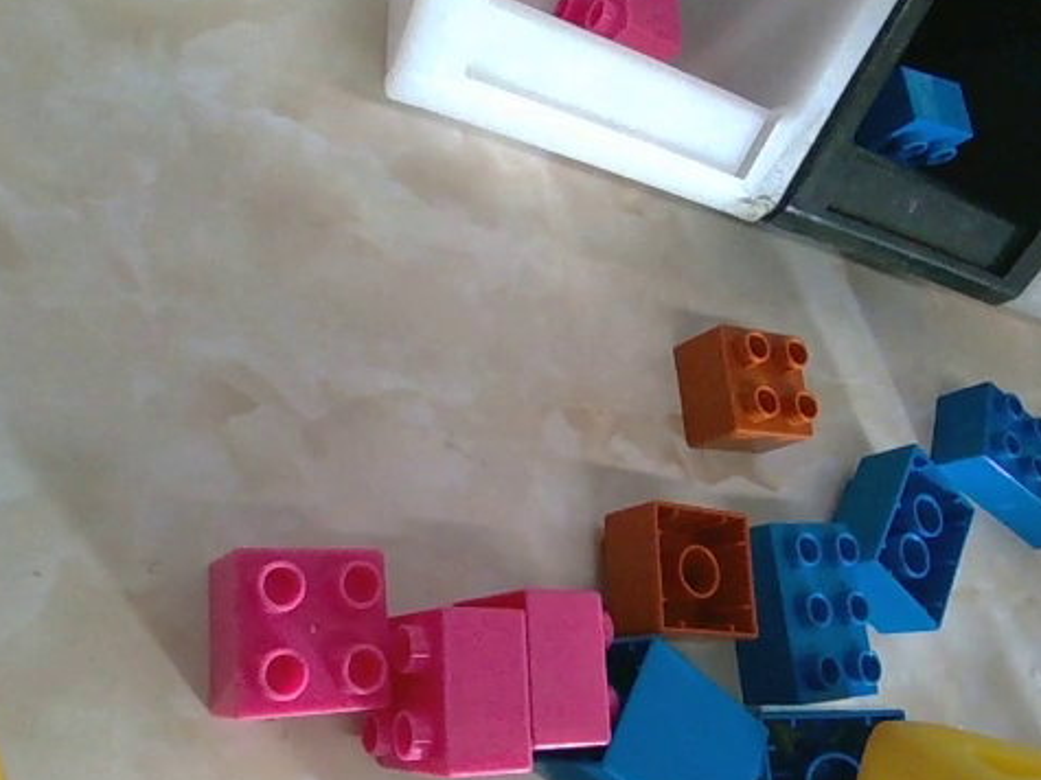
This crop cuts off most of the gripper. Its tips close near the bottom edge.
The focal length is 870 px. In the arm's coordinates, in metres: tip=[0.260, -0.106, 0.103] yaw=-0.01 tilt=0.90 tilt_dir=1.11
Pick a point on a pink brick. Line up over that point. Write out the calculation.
Pink brick: at (296, 632)
Where the gripper would land: (203, 749)
Offset right in the image ≈ 0.011 m
Offset up in the image ≈ 0.021 m
Image right, in the arm's axes = (cos(yaw), sin(yaw)) = (cos(-0.01), sin(-0.01)) = (1.000, -0.010)
Image up, in the arm's axes = (-sin(yaw), cos(yaw)) = (0.010, 1.000)
Move = offset right · image right + offset up · image up = 0.011 · (1.000, -0.010) + 0.021 · (0.010, 1.000) = (0.011, 0.021) m
Goal = tip + move = (0.260, -0.106) + (0.011, 0.021) = (0.271, -0.085) m
Length of the move = √(0.011² + 0.021²) = 0.024 m
Already lined up (within 0.02 m)? 0.024 ≥ 0.02, so no
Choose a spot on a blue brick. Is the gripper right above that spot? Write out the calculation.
Blue brick: at (678, 770)
Where the gripper would land: (203, 749)
Offset right in the image ≈ 0.093 m
Offset up in the image ≈ -0.004 m
Image right, in the arm's axes = (cos(yaw), sin(yaw)) = (cos(-0.01), sin(-0.01)) = (1.000, -0.010)
Image up, in the arm's axes = (-sin(yaw), cos(yaw)) = (0.010, 1.000)
Move = offset right · image right + offset up · image up = 0.093 · (1.000, -0.010) + (-0.004) · (0.010, 1.000) = (0.093, -0.005) m
Goal = tip + move = (0.260, -0.106) + (0.093, -0.005) = (0.353, -0.111) m
Length of the move = √(0.093² + (-0.005)²) = 0.093 m
Lined up (within 0.02 m)? 0.093 ≥ 0.02, so no
